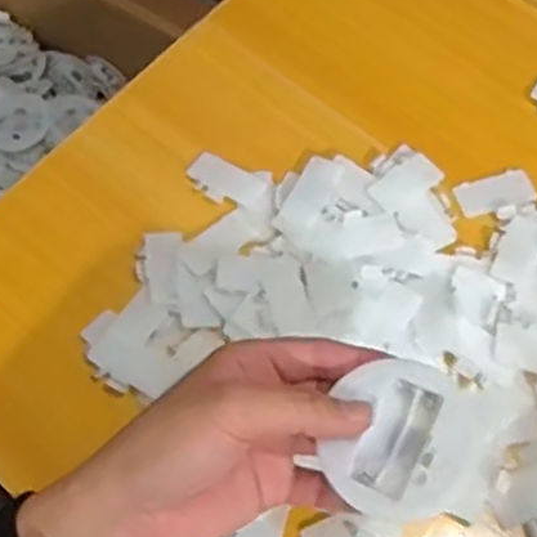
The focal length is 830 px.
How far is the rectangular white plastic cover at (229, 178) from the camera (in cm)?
52.2
